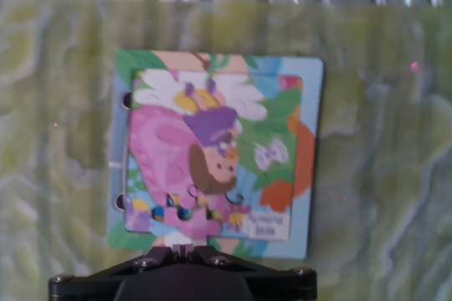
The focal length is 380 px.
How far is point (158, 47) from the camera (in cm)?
27.6
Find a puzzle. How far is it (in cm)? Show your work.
Location: (214, 164)
Opposite edges: (117, 146), (313, 158)
Apparent size = sqrt((313 - 117)**2 + (158 - 146)**2) = 196 px
True size ~ 14.3 cm
Distance from the camera = focal length * true size / apparent size = 380 * 14.3 / 196 = 27.7 cm
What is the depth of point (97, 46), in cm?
27.7
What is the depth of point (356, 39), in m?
0.272
